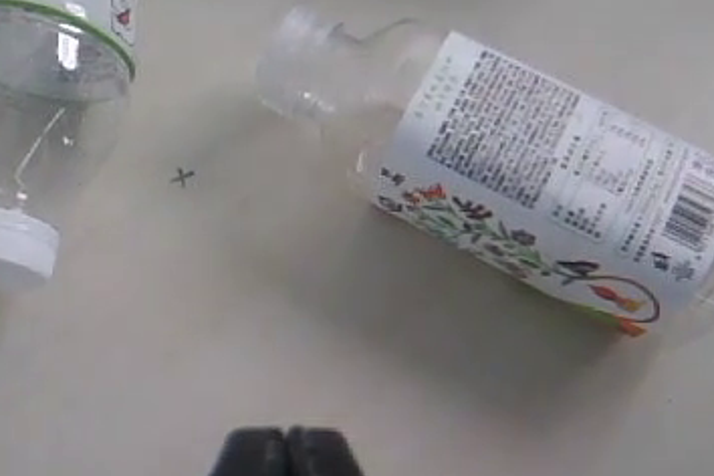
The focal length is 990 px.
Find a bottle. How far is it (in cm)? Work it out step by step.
Location: (596, 206)
Endpoints: (466, 248), (548, 77)
Size in pixels = sqrt((548 - 466)^2 + (248 - 77)^2) = 190 px
Physical size ≈ 6.6 cm
Distance = focal length * physical size / size in pixels = 990 * 6.6 / 190 = 34.4 cm
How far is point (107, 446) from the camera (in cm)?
35.3
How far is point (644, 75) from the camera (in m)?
0.415
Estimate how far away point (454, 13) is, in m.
0.422
